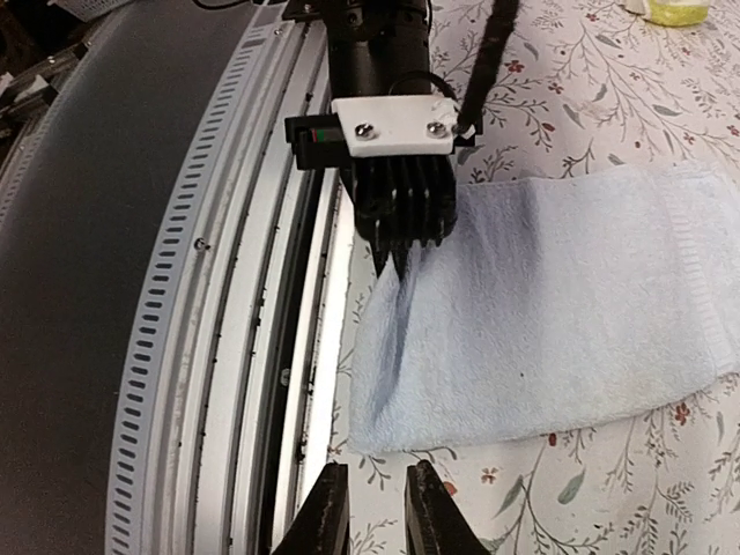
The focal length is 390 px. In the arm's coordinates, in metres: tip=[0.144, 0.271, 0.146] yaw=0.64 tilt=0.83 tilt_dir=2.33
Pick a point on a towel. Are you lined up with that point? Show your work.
Towel: pixel (576, 303)
Where the gripper would land, going straight down: (406, 446)
Error right in the image ≈ 0.118 m
Error up in the image ≈ 0.082 m
Image right, in the arm's axes = (cos(yaw), sin(yaw)) = (cos(0.64), sin(0.64)) = (0.802, 0.597)
Image up, in the arm's axes = (-sin(yaw), cos(yaw)) = (-0.597, 0.802)
Move = error right × image right + error up × image up = 0.118 × (0.802, 0.597) + 0.082 × (-0.597, 0.802) = (0.046, 0.136) m
New position = tip + move = (0.144, 0.271) + (0.046, 0.136) = (0.190, 0.407) m
Length of the move = √(0.046² + 0.136²) = 0.144 m
Lined up (within 0.02 m)? 0.144 ≥ 0.02, so no
